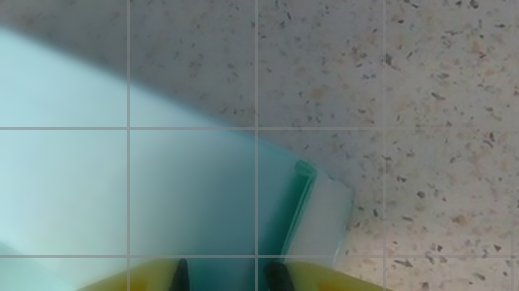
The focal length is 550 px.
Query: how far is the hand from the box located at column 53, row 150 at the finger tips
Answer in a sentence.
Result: The Euclidean distance from the gripper fingertips to the box located at column 53, row 150 is 44 millimeters.
